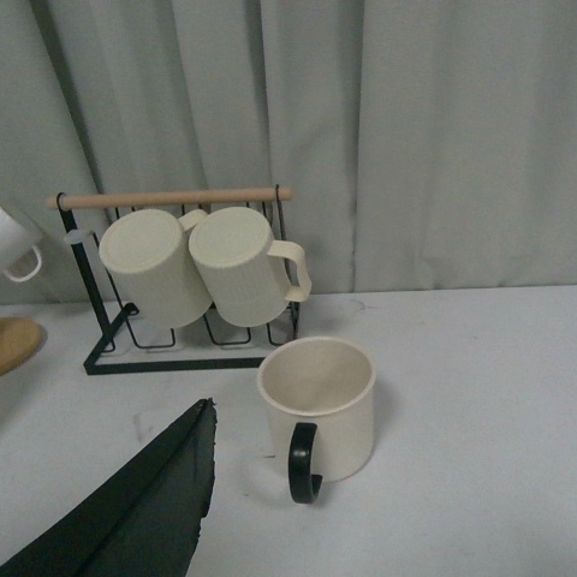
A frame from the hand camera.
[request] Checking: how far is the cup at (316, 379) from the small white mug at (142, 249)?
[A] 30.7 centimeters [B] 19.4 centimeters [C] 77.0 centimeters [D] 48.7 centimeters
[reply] [B]
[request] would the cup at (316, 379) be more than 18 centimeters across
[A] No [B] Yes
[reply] [A]
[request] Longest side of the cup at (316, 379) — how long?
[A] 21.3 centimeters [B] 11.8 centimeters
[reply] [B]
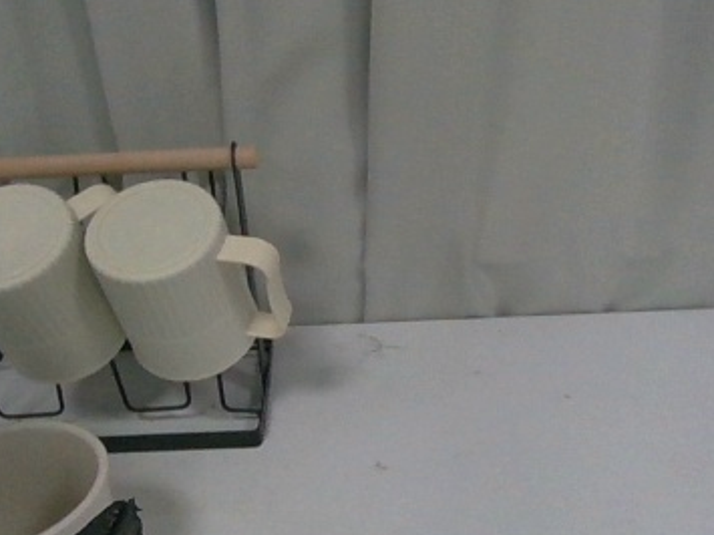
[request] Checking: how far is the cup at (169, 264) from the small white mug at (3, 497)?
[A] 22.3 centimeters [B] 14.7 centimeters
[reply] [B]
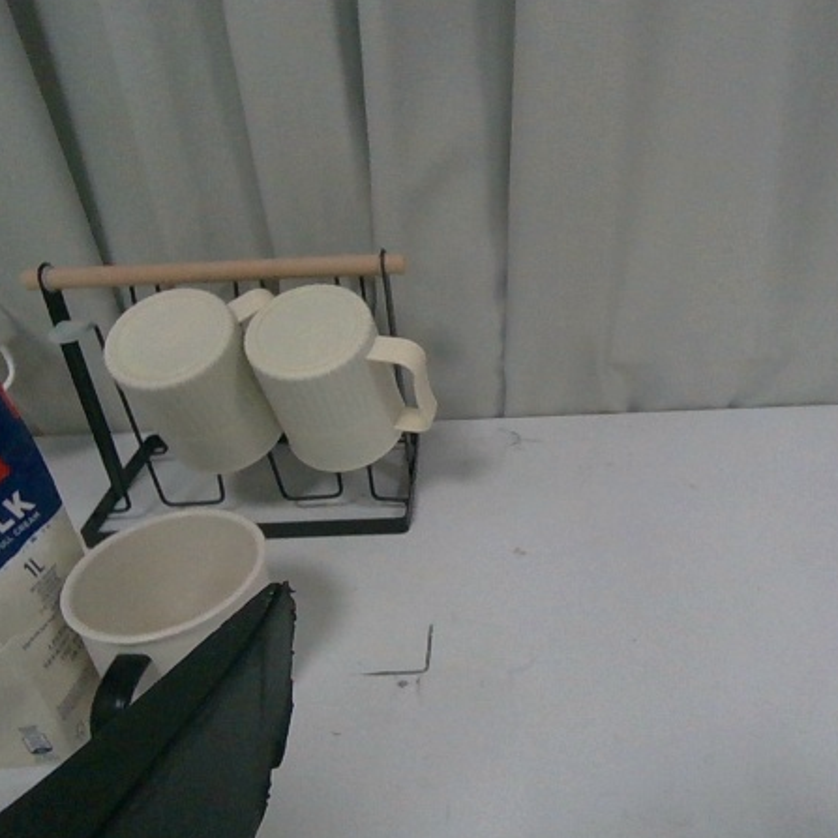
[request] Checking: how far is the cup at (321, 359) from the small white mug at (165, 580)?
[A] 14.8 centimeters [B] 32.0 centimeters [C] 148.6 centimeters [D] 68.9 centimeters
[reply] [A]
